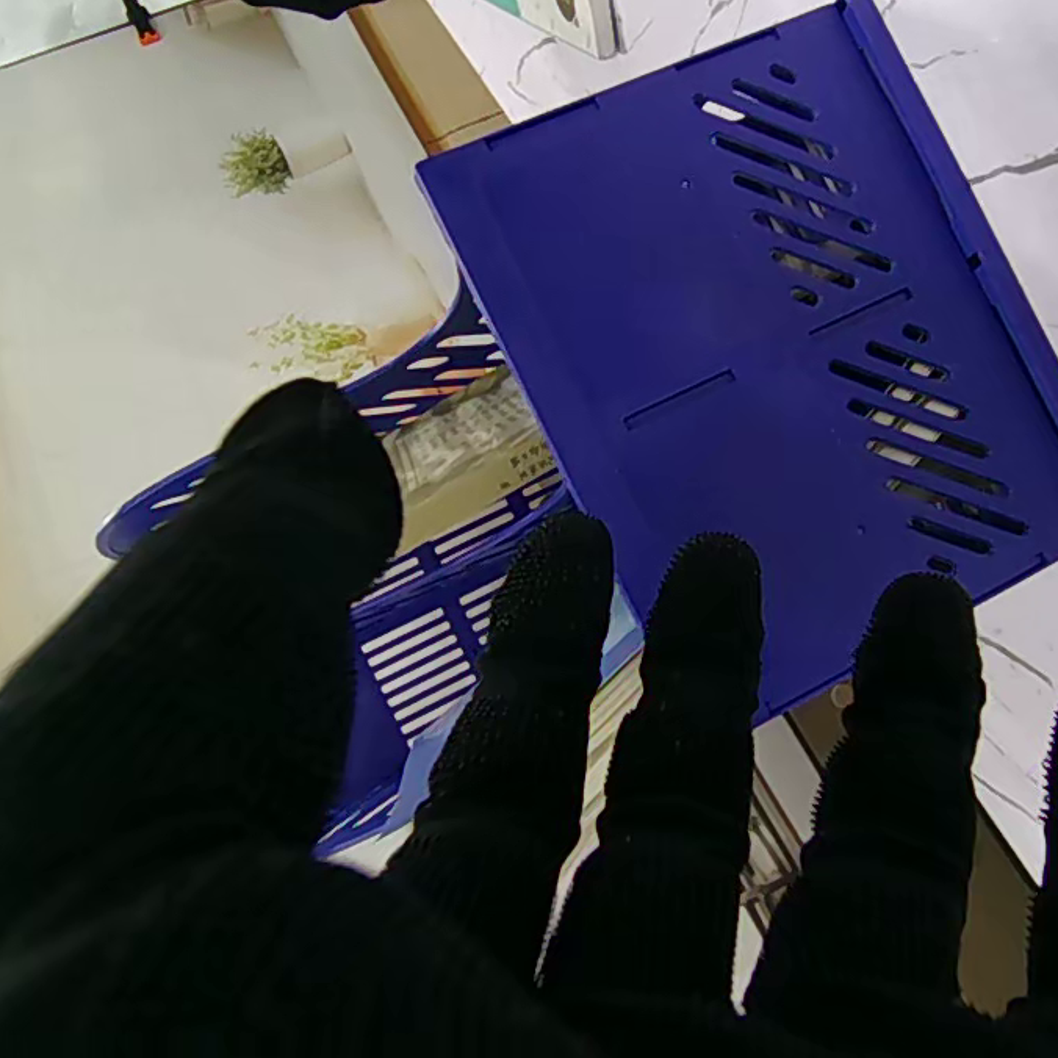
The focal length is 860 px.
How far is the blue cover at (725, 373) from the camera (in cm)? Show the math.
Actual size ~ 12.5 cm
Endpoints: (559, 459), (993, 237)
Size in pixels = sqrt((993 - 559)**2 + (459 - 237)**2) = 487 px
Depth = focal length * actual size / size in pixels = 860 * 12.5 / 487 = 22.1 cm
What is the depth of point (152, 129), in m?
0.91
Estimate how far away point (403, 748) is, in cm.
43.7
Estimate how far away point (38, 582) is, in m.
0.65
